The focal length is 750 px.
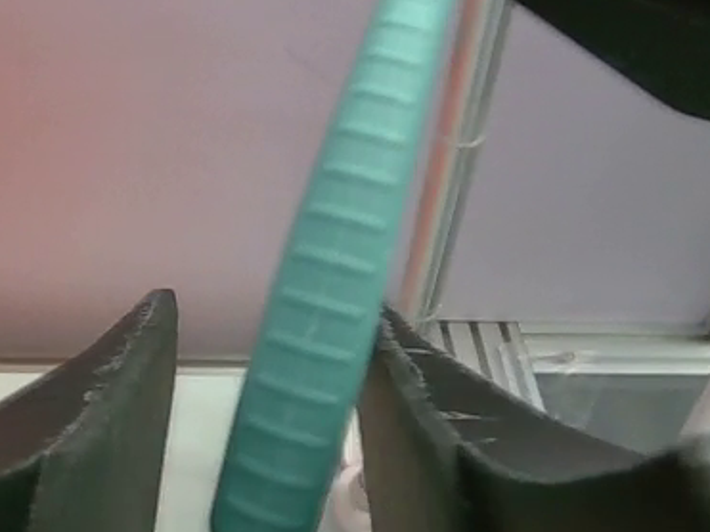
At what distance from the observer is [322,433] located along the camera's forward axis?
0.329 feet

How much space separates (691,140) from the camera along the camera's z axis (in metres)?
0.632

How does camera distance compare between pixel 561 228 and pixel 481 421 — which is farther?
pixel 561 228

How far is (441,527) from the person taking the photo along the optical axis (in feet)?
0.250

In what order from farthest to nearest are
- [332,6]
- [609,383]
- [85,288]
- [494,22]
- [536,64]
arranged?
[609,383] → [85,288] → [536,64] → [332,6] → [494,22]

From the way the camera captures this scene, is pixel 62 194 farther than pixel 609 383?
No

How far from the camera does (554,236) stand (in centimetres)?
69.5

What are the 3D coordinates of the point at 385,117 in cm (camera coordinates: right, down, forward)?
(0.4, -2.1, 10.6)

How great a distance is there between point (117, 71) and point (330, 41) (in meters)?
0.154

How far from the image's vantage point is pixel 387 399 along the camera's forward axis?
0.105 meters

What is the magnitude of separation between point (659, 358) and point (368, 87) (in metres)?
0.730

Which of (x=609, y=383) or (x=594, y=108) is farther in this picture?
(x=609, y=383)

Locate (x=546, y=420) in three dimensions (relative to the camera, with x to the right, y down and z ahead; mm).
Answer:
(22, 17, 89)

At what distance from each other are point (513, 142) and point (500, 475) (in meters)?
0.576

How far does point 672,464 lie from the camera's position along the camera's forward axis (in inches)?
1.61

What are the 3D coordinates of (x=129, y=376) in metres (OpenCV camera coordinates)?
(-0.030, 0.015, 0.098)

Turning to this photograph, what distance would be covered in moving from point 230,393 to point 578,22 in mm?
587

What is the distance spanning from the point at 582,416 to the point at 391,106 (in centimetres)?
65.6

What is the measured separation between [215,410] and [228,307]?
9.6 cm

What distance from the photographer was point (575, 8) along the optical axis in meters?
0.133

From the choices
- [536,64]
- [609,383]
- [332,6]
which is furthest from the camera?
[609,383]

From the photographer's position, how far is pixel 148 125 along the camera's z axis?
1.809ft

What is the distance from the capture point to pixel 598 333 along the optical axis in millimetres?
780
